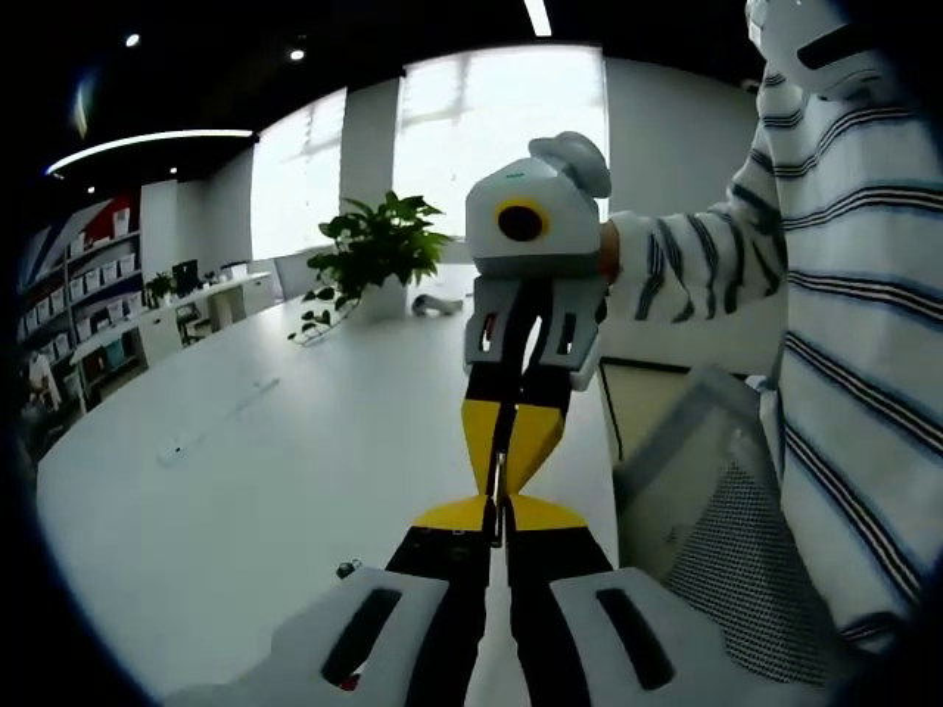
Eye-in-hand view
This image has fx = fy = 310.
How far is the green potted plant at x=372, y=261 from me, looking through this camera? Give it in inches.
29.7
